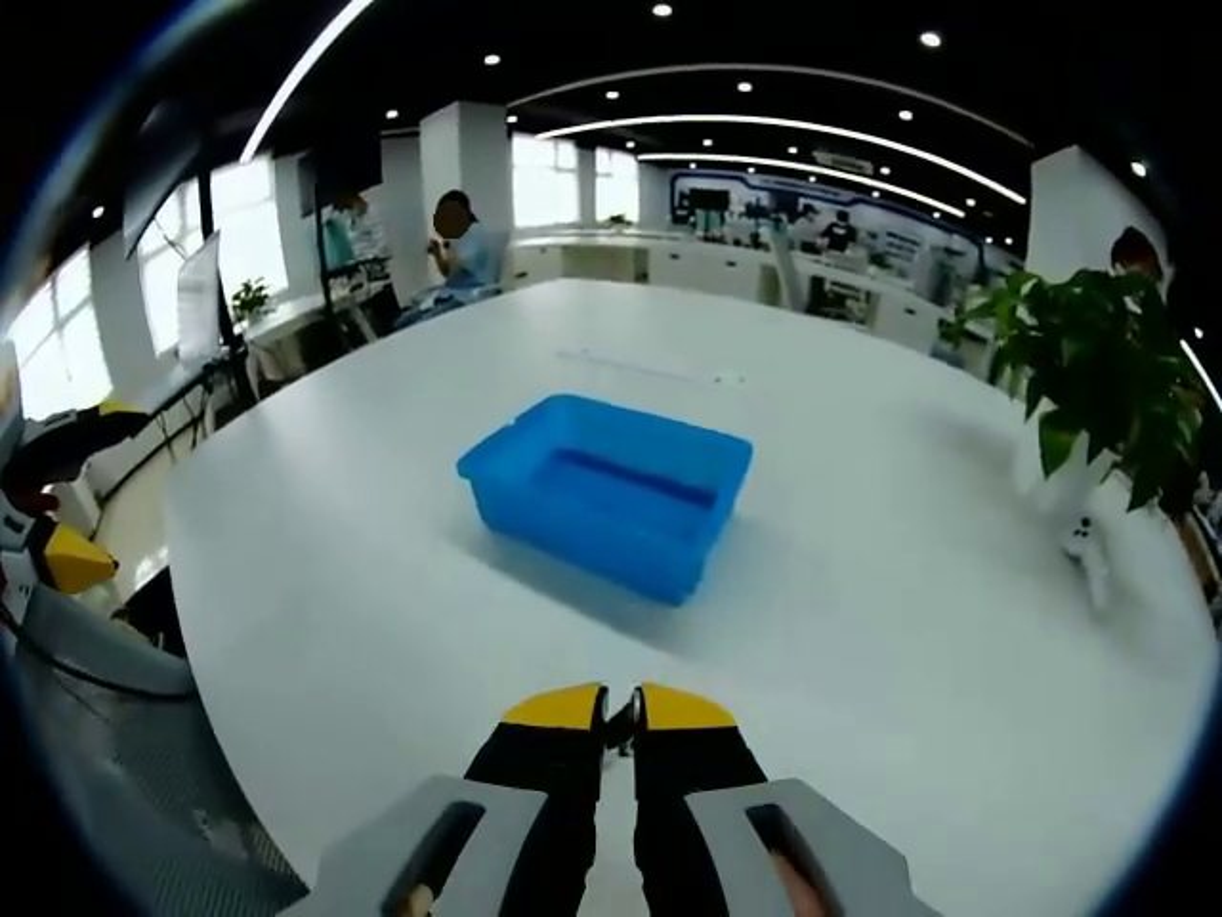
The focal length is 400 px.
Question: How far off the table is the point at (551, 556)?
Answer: 0.0 cm

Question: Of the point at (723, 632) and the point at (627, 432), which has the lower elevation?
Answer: the point at (723, 632)

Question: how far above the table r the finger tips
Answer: 7.1 cm

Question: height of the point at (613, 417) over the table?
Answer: 4.6 cm

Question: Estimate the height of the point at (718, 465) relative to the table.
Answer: 3.2 cm

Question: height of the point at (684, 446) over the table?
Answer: 3.8 cm

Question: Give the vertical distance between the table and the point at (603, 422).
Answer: 4.0 cm

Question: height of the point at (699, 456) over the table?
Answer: 3.5 cm

